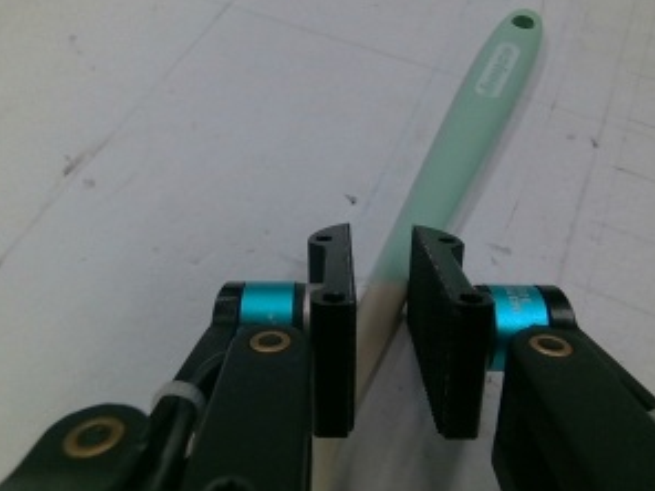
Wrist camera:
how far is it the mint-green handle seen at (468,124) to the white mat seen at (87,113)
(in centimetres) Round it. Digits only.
11
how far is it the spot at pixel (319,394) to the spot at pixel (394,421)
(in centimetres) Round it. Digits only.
3
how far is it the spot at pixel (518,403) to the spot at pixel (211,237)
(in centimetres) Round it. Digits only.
8
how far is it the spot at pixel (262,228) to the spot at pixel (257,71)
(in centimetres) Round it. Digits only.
6
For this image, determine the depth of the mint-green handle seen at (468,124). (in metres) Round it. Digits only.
0.13
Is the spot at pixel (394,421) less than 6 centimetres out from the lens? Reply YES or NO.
NO
